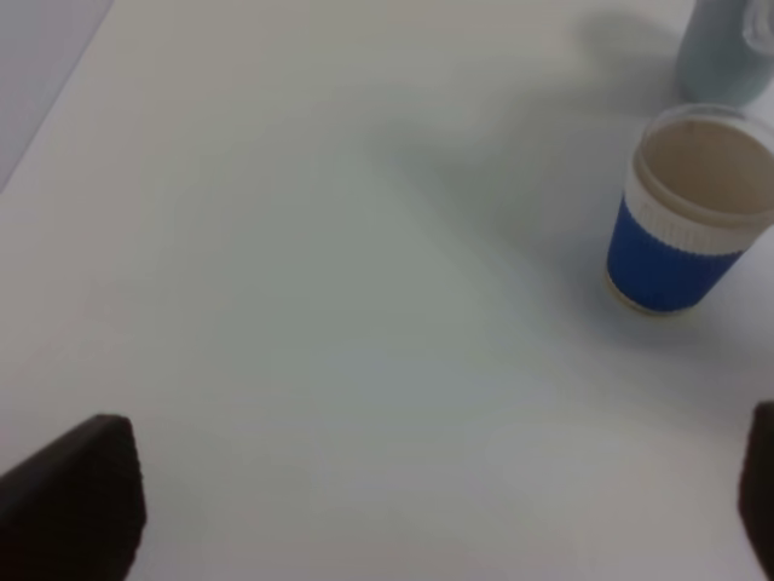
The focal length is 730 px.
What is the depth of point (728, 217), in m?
0.286
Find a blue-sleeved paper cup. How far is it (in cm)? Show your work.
Pixel: (697, 205)
Edges: (672, 313), (722, 107)
Size in pixels = √((722 - 672)² + (313 - 107)²) = 212 px
Physical size ≈ 9.5 cm
Depth = focal length × physical size / size in pixels = 730 × 9.5 / 212 = 32.7 cm
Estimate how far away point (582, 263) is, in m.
0.376
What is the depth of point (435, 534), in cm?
28.9
